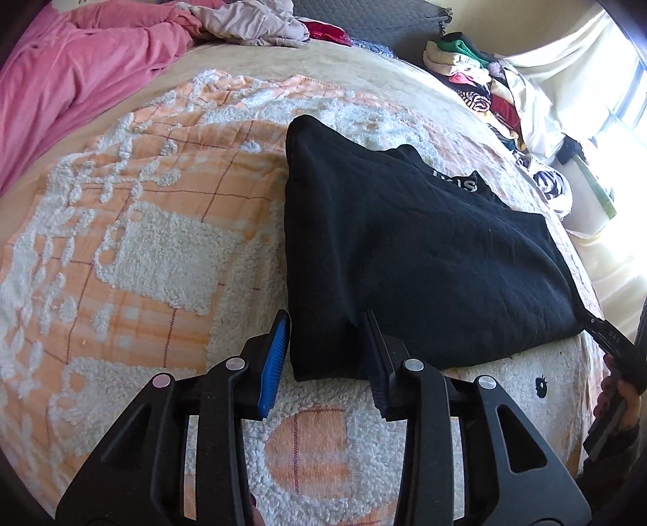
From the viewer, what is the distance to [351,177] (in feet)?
0.623

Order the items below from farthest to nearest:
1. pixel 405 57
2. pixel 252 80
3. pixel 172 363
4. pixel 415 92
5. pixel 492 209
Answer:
pixel 405 57
pixel 415 92
pixel 252 80
pixel 492 209
pixel 172 363

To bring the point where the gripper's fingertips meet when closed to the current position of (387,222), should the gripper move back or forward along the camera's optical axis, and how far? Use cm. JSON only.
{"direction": "forward", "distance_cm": 4.3}

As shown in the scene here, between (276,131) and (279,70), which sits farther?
(279,70)

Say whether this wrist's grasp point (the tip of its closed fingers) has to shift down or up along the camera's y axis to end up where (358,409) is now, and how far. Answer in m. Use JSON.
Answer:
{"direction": "down", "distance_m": 0.051}

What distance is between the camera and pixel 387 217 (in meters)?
0.177

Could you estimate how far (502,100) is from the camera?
1046 millimetres

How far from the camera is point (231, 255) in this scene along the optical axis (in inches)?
6.24

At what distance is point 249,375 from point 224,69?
1.948 ft

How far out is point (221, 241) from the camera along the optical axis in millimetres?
161

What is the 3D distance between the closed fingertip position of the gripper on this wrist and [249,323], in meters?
0.044

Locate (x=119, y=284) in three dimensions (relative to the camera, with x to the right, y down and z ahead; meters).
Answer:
(-0.135, 0.017, 0.124)

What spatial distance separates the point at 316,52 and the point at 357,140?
74.7 centimetres

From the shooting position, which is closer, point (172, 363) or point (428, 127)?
point (172, 363)

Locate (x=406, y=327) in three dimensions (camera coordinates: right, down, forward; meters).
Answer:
(0.049, 0.041, 0.137)

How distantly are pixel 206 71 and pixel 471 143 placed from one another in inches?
23.12

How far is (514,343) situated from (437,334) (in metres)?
0.088

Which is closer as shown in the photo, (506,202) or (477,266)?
(477,266)

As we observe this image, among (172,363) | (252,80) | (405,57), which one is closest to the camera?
(172,363)

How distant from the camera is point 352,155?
0.209 meters

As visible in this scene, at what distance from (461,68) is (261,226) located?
1.667 metres

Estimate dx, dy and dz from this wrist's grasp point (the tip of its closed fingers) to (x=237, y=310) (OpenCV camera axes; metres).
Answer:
(-0.050, -0.004, 0.011)

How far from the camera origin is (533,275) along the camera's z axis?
0.197 meters

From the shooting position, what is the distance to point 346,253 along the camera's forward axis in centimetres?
15.3

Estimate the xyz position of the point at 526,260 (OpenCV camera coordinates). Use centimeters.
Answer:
(21.9, 0.3, 20.3)

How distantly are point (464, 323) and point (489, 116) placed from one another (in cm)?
164.5

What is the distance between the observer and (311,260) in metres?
0.132
